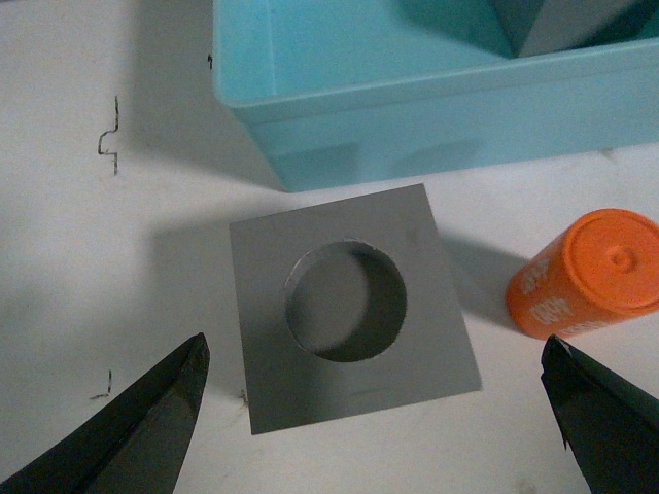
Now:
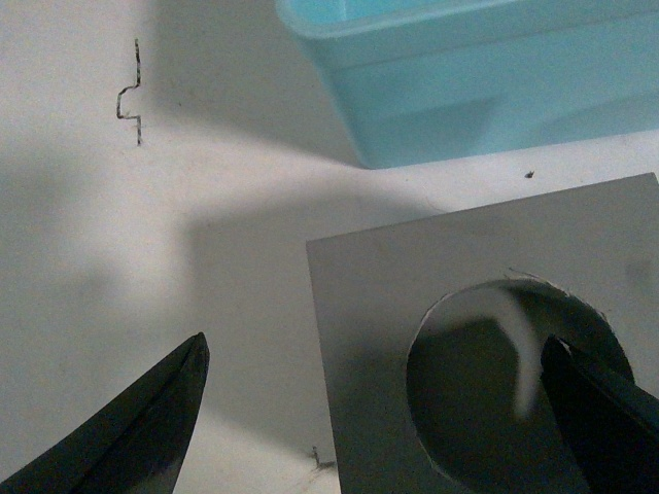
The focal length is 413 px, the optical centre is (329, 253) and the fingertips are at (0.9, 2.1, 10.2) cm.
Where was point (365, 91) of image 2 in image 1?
[269, 137]
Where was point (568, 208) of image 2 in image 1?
[378, 202]
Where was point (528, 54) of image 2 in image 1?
[363, 118]
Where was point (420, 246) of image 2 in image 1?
[296, 225]
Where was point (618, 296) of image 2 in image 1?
[400, 248]
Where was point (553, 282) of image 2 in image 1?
[367, 242]
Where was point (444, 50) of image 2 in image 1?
[310, 116]
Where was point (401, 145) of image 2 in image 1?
[303, 174]
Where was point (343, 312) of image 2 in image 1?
[249, 263]
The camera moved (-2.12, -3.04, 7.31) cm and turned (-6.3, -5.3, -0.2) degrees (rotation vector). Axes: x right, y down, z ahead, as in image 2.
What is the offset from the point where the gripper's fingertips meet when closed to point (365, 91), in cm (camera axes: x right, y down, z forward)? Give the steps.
Match in image 1: (269, 137)
Lens distortion: small
Without the rotation = (269, 137) rotated by (6.3, 5.3, 0.2) degrees = (307, 87)
Disparity in x = 307 − 365 = -58 px
Pixels from centre = 307 − 329 = -22 px
Depth = (focal length × move right − pixels from centre × move ahead) ÷ disparity = (413 × (-2.12) − (-22) × 7.31) ÷ (-58) = (-875.56 − (-160.82)) ÷ (-58) = -714.74 ÷ (-58) = 12.3 cm
Right of the camera = (x − centre x) × depth ÷ focal length = (365 − 329) × 12.3 ÷ 413 = 1.1 cm
Down from the camera = (y − centre y) × depth ÷ focal length = (91 − 253) × 12.3 ÷ 413 = -4.8 cm
From the fingertips = (right, down, depth) − fingertips = (1.1, -4.8, 12.3) − (0.9, 2.1, 10.2) = (0.2, -6.9, 2.1) cm
If I closed now, would that point be between the fingertips? no
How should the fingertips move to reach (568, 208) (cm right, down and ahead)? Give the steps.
Match in image 1: (378, 202)
Lens distortion: small
Without the rotation = (378, 202) rotated by (6.3, 5.3, 0.2) degrees = (419, 154)
Disparity in x = 419 − 568 = -149 px
Pixels from centre = 419 − 329 = 90 px
Depth = (focal length × move right − pixels from centre × move ahead) ÷ disparity = (413 × (-2.12) − 90 × 7.31) ÷ (-149) = (-875.56 − 657.9) ÷ (-149) = -1533.46 ÷ (-149) = 10.3 cm
Right of the camera = (x − centre x) × depth ÷ focal length = (568 − 329) × 10.3 ÷ 413 = 6.0 cm
Down from the camera = (y − centre y) × depth ÷ focal length = (208 − 253) × 10.3 ÷ 413 = -1.1 cm
From the fingertips = (right, down, depth) − fingertips = (6.0, -1.1, 10.3) − (0.9, 2.1, 10.2) = (5.1, -3.2, 0.1) cm
If I closed now, would that point be between the fingertips? no
